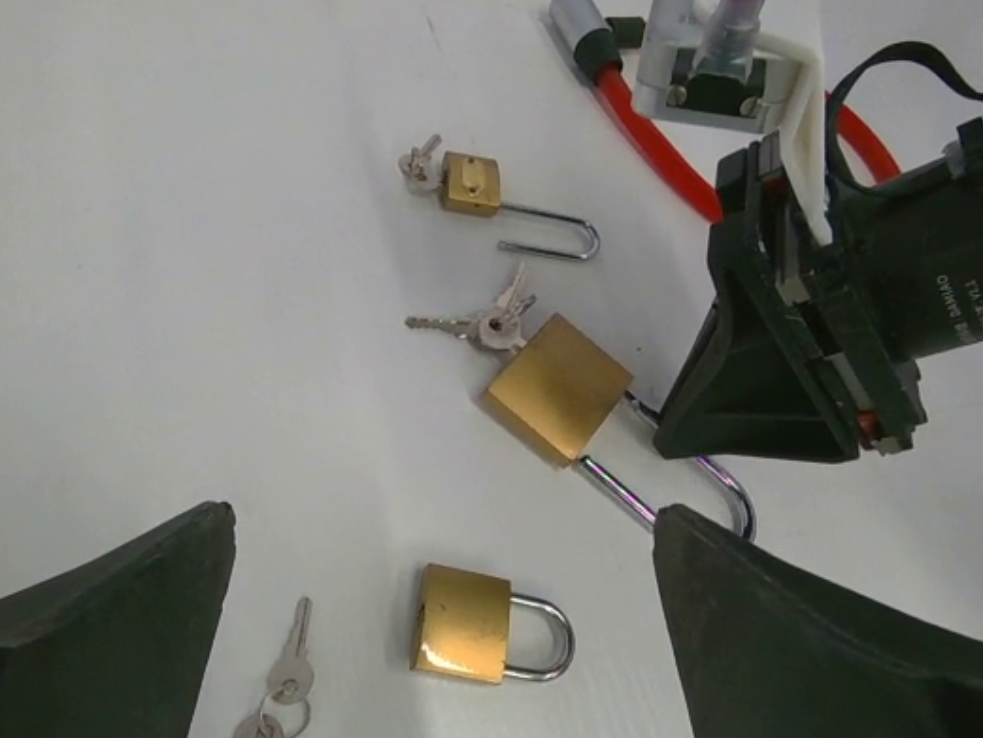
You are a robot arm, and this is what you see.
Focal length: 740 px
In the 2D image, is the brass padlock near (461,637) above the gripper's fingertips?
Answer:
no
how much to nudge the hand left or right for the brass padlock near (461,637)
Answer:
right by 4 mm
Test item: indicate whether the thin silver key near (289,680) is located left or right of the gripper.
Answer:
left
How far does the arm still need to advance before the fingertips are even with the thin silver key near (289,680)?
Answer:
8 mm
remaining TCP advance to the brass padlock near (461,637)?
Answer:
23 mm
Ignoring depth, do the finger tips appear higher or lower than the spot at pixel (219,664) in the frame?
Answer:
higher
